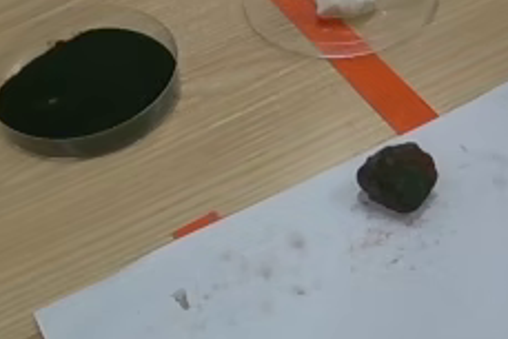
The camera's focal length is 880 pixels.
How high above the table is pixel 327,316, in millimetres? 0
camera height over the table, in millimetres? 267
